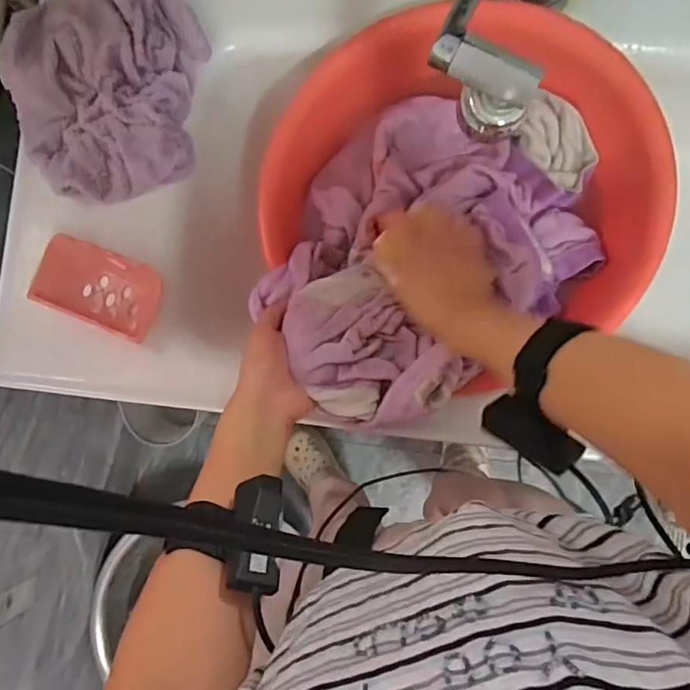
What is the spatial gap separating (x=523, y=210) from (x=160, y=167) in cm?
36.2

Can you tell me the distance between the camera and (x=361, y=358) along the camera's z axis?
0.511 metres

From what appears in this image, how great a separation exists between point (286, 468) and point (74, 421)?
50.1 cm

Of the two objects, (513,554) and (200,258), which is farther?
(200,258)

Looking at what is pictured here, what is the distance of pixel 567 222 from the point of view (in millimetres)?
595

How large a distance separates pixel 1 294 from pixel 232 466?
13.44 inches

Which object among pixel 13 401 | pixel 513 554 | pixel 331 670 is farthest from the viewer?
pixel 13 401

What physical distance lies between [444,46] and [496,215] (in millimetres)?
242

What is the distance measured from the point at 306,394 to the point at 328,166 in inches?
10.46

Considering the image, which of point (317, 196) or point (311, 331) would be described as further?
point (317, 196)

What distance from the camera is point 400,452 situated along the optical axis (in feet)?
4.492

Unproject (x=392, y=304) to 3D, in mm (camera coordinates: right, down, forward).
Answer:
(43, -37, 541)

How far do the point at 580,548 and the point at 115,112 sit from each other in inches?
21.43

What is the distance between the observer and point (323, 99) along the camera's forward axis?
1.865 ft

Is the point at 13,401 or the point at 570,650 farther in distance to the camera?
the point at 13,401

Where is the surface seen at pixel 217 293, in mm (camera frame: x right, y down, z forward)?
(-150, -60, 662)

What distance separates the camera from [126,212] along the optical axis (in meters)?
0.627

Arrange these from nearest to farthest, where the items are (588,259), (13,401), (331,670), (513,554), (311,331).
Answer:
(331,670)
(513,554)
(311,331)
(588,259)
(13,401)

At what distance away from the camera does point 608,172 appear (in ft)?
1.903

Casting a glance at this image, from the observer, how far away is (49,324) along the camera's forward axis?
0.597 m

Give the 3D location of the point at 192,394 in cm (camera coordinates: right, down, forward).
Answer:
(-17.3, 5.6, 63.7)

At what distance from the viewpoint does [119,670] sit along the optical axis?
33.2 cm

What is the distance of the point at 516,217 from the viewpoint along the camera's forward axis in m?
0.586
